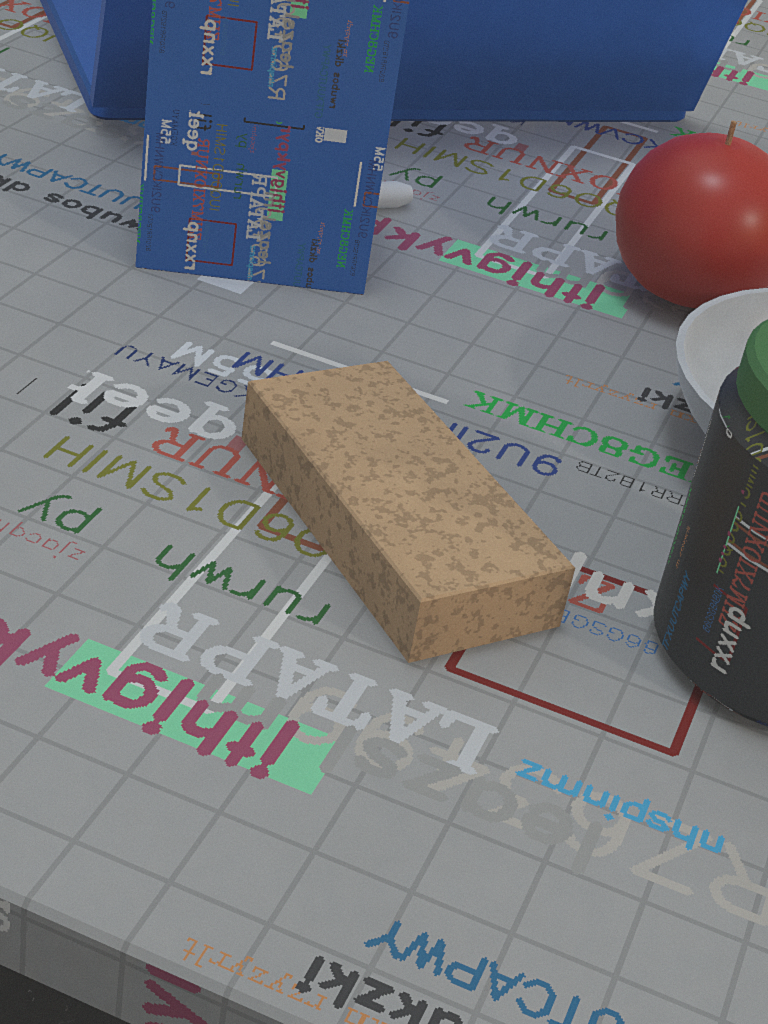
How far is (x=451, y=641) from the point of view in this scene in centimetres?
52.4

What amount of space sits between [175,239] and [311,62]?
9.5cm

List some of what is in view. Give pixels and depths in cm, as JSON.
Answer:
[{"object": "box", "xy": [405, 510], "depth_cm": 54.2}]

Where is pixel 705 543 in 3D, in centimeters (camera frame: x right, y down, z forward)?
(9.7, 1.0, 50.7)

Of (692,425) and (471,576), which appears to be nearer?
(471,576)

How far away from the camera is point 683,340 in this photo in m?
0.637

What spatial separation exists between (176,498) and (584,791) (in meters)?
0.178

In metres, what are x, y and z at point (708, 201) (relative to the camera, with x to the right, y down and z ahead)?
(0.135, -0.129, 0.695)

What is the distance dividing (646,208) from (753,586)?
0.262 meters

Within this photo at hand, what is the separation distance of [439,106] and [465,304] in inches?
7.58

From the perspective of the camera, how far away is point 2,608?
20.27 inches

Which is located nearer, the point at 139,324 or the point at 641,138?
the point at 139,324

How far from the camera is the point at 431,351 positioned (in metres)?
0.680

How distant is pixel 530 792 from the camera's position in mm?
483

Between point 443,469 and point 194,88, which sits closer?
point 443,469

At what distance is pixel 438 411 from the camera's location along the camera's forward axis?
644 millimetres

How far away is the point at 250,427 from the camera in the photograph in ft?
1.963

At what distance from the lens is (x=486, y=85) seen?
0.863m
